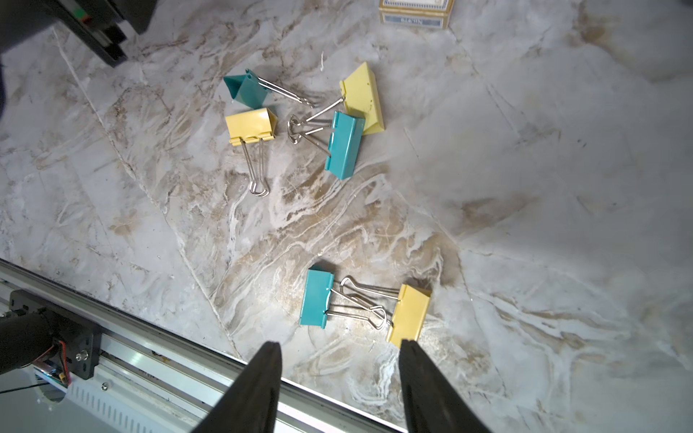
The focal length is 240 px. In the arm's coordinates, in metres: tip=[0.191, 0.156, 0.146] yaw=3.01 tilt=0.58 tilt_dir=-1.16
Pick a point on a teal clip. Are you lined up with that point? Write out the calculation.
Teal clip: pixel (318, 281)
Going straight down, the gripper lands at: (389, 277)
Error right in the image ≈ -0.063 m
Error up in the image ≈ -0.005 m
Image right, in the arm's axes = (cos(yaw), sin(yaw)) = (cos(3.01), sin(3.01)) = (-0.991, 0.131)
Image up, in the arm's axes = (-sin(yaw), cos(yaw)) = (-0.131, -0.991)
Move = error right × image right + error up × image up = -0.063 × (-0.991, 0.131) + (-0.005) × (-0.131, -0.991) = (0.063, -0.003) m
Target = tip + move = (0.191, 0.156) + (0.063, -0.003) = (0.254, 0.153) m
Distance to move = √(0.063² + (-0.003)²) = 0.063 m
Lined up (within 0.02 m)? 0.063 ≥ 0.02, so no
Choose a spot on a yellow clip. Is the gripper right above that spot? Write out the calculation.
Yellow clip: pixel (359, 91)
Going straight down, the gripper lands at: (389, 277)
Error right in the image ≈ -0.022 m
Error up in the image ≈ 0.154 m
Image right, in the arm's axes = (cos(yaw), sin(yaw)) = (cos(3.01), sin(3.01)) = (-0.991, 0.131)
Image up, in the arm's axes = (-sin(yaw), cos(yaw)) = (-0.131, -0.991)
Move = error right × image right + error up × image up = -0.022 × (-0.991, 0.131) + 0.154 × (-0.131, -0.991) = (0.002, -0.155) m
Target = tip + move = (0.191, 0.156) + (0.002, -0.155) = (0.193, 0.001) m
Distance to move = √(0.002² + (-0.155)²) = 0.155 m
Lined up (within 0.02 m)? 0.155 ≥ 0.02, so no
